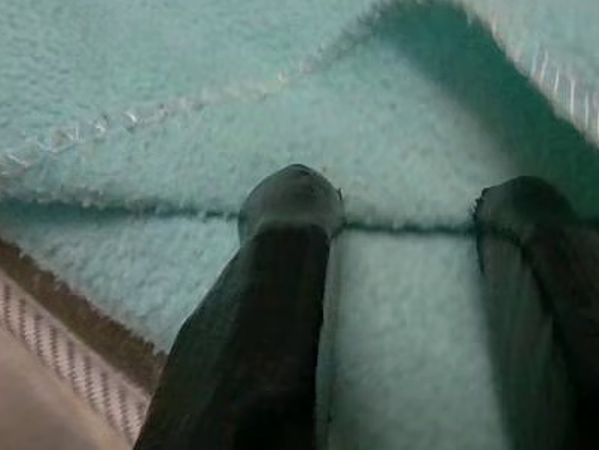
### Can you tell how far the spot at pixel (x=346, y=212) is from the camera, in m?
0.098 meters.

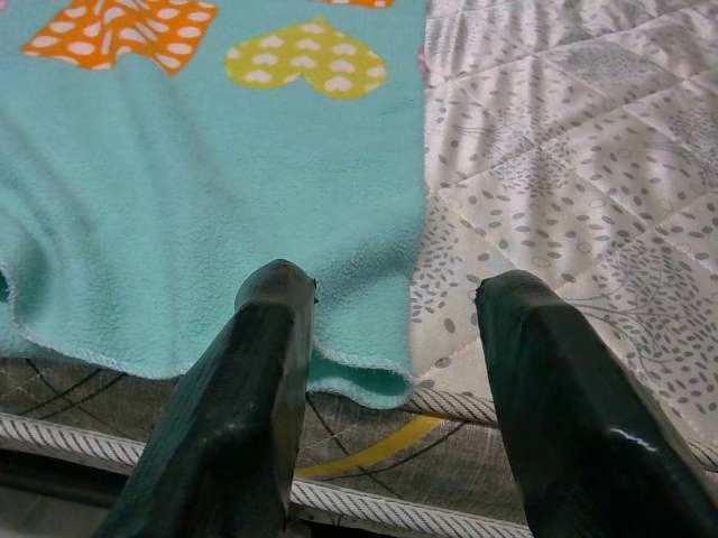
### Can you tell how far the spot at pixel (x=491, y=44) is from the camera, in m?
0.415 meters.

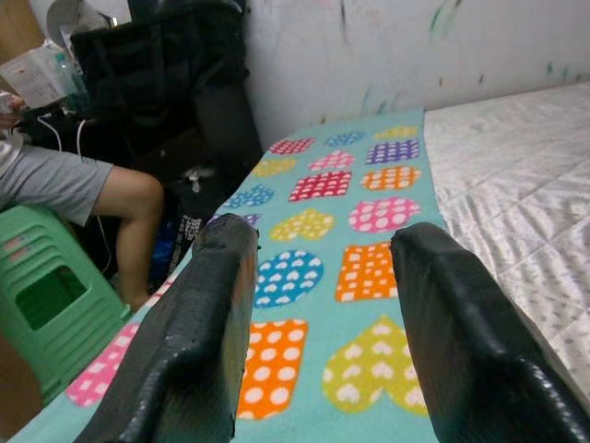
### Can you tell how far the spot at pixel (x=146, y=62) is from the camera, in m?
1.015 meters.

